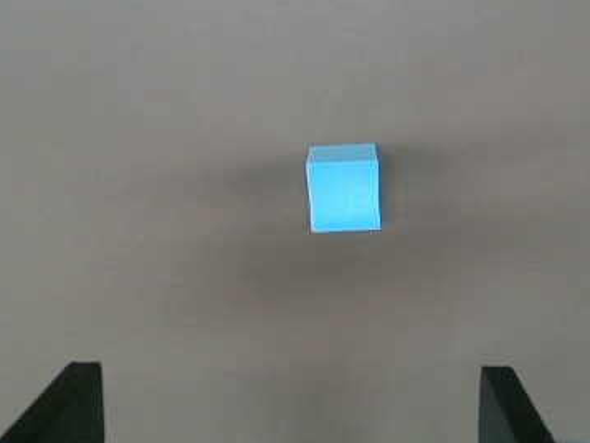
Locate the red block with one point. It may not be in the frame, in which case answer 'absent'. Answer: absent
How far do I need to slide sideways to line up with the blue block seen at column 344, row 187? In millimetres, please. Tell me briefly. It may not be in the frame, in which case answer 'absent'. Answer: Estimate: 18 mm right.
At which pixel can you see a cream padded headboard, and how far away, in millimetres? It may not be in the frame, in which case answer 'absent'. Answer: absent
